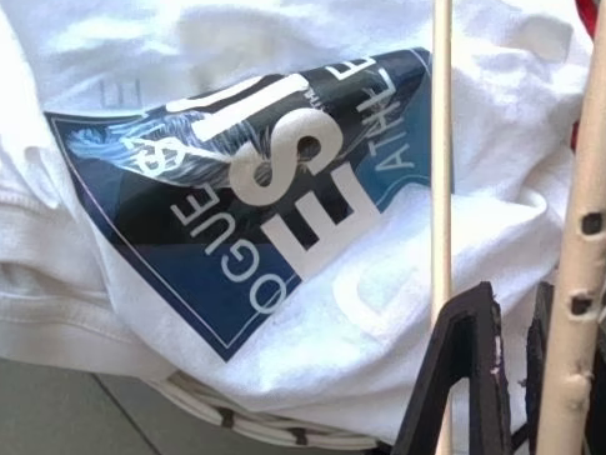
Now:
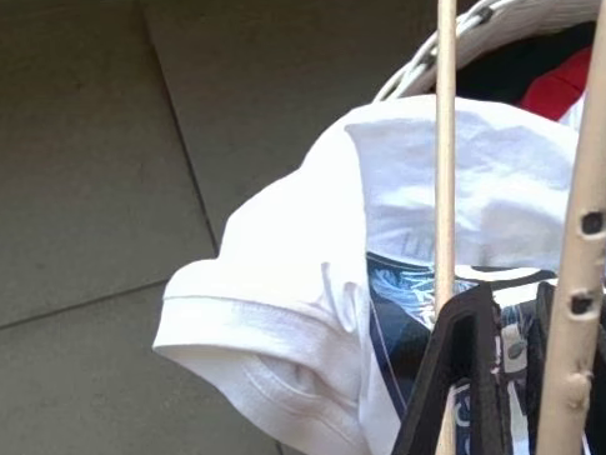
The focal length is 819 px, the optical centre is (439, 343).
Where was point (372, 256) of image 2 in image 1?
[62, 117]
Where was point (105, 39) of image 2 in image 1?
out of view
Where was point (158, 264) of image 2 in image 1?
out of view
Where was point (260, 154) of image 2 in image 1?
out of view
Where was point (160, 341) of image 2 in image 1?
out of view
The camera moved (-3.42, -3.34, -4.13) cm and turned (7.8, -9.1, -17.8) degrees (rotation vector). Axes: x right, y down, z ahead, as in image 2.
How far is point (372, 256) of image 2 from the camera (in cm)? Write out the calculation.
In image 1: (62, 117)
Lens distortion: small
Corrected for the turn = (62, 117) rotated by (-7.8, 9.1, 17.8) degrees = (280, 164)
Parallax in x = 280 - 372 = -92 px
Pixels from centre = 280 - 439 = -159 px
Depth = (focal length * move right - pixels from centre * move ahead) / parallax = (819 * (-3.42) - (-159) * (-4.13)) / (-92) = (-2800.98 - 656.67) / (-92) = -3457.65 / (-92) = 37.6 cm
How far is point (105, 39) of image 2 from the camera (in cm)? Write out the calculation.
In image 1: out of view, so can't triangulate
Depth ≈ 67.2 cm
